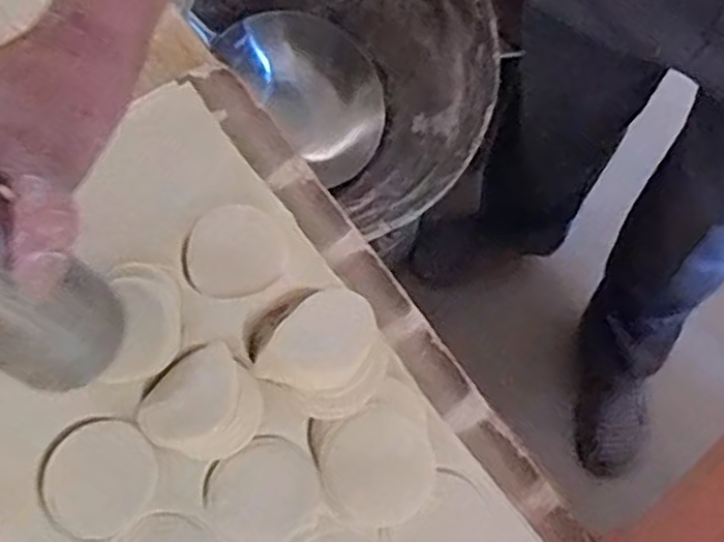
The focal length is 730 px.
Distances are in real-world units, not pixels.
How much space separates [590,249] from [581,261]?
0.077 ft

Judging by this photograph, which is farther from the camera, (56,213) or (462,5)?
(462,5)

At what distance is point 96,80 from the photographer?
32.4cm

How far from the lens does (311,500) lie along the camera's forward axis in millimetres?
421

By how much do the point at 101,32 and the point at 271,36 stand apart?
708mm

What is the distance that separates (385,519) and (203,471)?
0.357 feet

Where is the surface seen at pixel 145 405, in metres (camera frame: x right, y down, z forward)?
(-0.129, 0.080, 0.436)

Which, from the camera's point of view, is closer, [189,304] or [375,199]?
[189,304]

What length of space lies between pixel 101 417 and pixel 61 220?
18.6 centimetres

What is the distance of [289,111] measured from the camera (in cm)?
99.6

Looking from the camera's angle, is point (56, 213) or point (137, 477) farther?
point (137, 477)

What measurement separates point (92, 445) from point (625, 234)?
79.9 cm

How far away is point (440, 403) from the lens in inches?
18.98

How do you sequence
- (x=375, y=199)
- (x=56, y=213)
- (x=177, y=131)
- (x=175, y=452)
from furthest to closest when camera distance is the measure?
(x=375, y=199) > (x=177, y=131) > (x=175, y=452) > (x=56, y=213)

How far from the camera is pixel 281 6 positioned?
3.471 ft

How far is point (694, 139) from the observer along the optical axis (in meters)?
0.794

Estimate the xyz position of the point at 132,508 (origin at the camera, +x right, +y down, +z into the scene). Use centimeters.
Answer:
(-12.9, 13.4, 41.4)

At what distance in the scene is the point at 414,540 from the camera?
0.422 meters

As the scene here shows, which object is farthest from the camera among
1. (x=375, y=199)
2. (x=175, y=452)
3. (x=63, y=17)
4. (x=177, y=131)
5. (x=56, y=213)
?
(x=375, y=199)

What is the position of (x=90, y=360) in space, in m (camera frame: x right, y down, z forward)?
(-0.134, 0.044, 0.363)

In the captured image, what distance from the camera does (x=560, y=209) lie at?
1204 millimetres

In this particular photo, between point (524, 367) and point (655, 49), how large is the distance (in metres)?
0.735

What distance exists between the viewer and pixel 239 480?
1.398 ft
